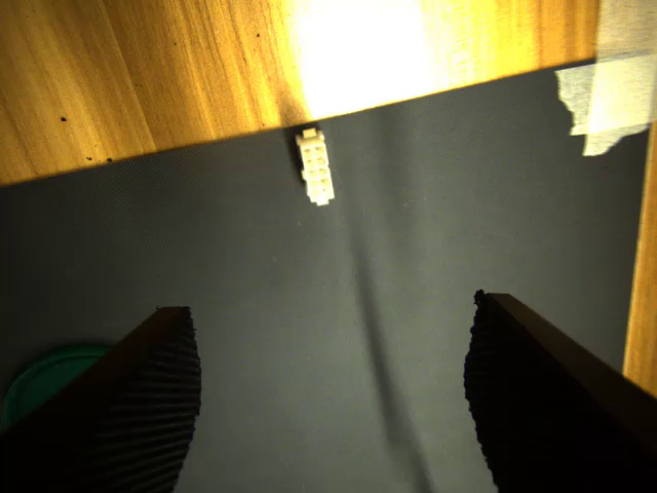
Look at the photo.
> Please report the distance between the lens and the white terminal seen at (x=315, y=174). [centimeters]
26.2 centimeters
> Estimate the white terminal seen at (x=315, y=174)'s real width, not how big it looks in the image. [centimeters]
1.1 centimeters
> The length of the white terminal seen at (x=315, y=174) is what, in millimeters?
33 millimeters
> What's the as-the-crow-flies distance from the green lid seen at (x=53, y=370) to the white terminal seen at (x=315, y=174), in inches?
6.0 inches
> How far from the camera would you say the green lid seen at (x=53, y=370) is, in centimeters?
29.1 centimeters
